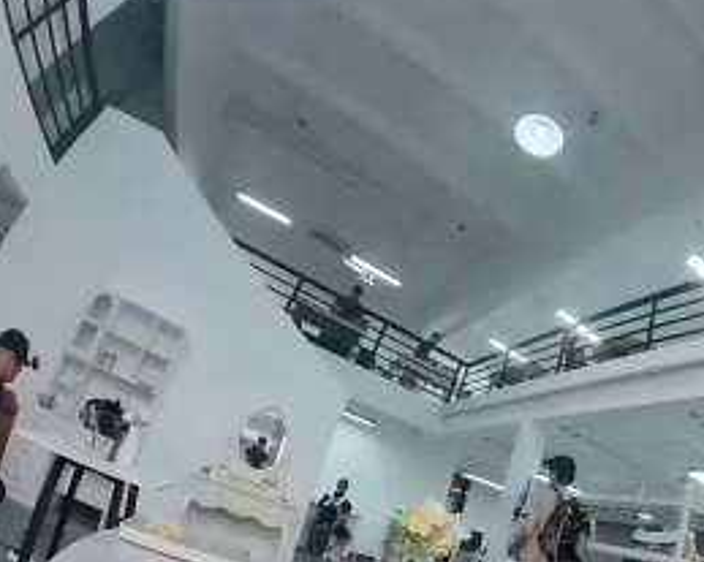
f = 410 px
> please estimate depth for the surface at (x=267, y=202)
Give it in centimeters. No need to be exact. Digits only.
898
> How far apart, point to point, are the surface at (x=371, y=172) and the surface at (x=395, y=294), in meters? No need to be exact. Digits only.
2.93
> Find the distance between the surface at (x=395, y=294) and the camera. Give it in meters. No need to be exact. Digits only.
9.26
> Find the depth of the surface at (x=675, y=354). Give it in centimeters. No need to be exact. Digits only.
237
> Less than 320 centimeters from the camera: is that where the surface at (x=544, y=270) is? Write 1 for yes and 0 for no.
0
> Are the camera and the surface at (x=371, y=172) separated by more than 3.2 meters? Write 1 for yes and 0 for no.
1
